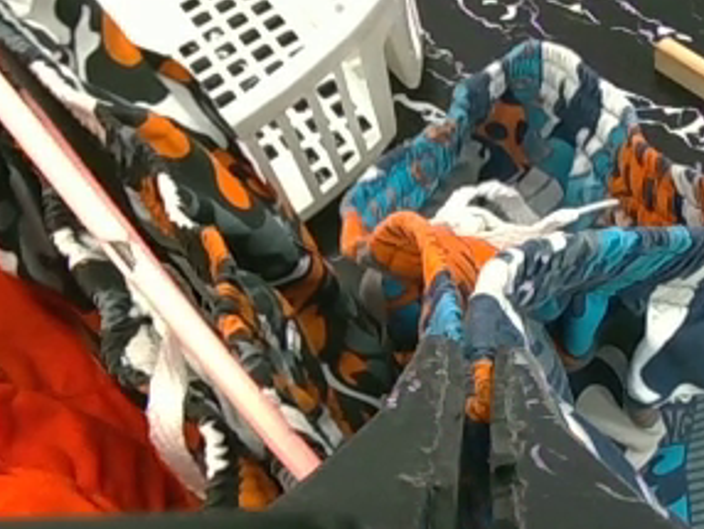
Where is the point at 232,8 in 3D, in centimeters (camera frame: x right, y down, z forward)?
(-9.3, -20.5, 78.6)

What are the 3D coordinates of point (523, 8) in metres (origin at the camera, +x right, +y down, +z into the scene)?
(0.131, -0.196, 0.720)

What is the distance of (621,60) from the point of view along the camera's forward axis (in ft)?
2.21

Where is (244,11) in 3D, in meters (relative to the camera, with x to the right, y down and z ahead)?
(-0.083, -0.202, 0.781)

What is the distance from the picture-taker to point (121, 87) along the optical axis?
347mm

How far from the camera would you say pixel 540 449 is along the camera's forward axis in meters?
0.10

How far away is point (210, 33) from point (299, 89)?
0.864 ft

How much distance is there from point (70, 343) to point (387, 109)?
357 millimetres

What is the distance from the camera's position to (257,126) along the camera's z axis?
537 millimetres

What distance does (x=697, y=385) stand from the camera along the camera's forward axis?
0.581ft

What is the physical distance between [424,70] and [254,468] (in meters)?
0.54

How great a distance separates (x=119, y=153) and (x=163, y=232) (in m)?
0.03

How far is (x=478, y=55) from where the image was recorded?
709 millimetres

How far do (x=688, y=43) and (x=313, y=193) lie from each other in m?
0.29

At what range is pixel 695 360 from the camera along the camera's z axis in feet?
0.58

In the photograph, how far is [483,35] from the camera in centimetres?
71.7

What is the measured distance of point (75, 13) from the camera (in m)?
0.33

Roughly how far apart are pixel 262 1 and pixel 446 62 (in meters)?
0.17
